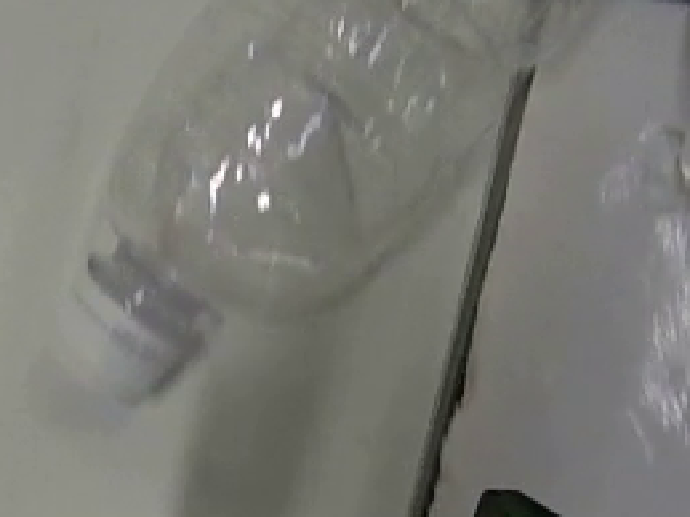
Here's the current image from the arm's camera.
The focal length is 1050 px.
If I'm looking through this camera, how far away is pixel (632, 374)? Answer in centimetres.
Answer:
25.1 cm.
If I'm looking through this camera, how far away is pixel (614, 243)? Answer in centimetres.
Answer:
25.9 cm.
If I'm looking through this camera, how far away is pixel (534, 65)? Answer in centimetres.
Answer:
27.5 cm.
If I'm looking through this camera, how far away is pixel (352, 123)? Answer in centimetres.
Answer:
27.4 cm.
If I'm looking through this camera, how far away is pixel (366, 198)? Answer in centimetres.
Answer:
26.9 cm.
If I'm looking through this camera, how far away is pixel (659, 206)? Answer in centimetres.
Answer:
26.1 cm.
